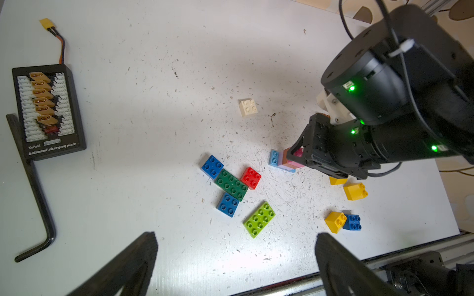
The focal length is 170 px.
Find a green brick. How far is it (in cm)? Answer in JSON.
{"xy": [227, 182], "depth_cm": 32.1}
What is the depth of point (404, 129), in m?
0.15
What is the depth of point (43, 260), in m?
0.23
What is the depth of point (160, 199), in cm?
29.2
